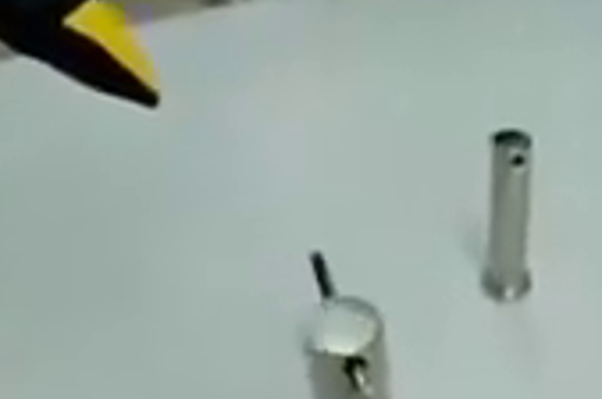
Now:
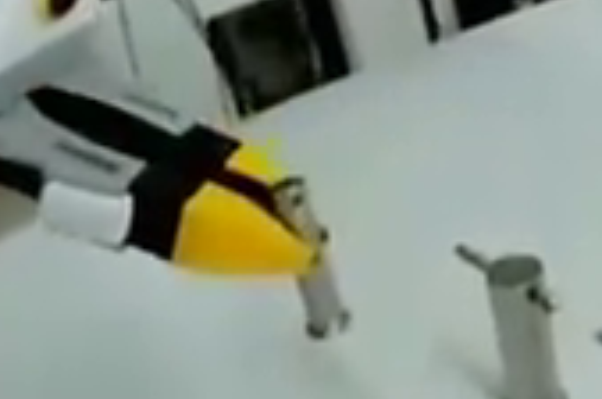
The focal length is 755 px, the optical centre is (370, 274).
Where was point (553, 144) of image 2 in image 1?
[599, 124]
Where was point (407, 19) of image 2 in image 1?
out of view
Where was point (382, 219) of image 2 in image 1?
[361, 155]
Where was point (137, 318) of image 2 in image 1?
[64, 193]
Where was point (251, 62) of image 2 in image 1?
out of view
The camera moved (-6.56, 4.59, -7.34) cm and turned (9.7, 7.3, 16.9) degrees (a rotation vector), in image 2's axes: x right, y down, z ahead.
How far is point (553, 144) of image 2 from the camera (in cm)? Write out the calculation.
In image 1: (599, 124)
Lens distortion: too large to triangulate
Depth by eye ≈ 46.6 cm
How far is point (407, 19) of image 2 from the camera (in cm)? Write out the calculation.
In image 1: out of view, so can't triangulate
Depth by eye ≈ 220.0 cm
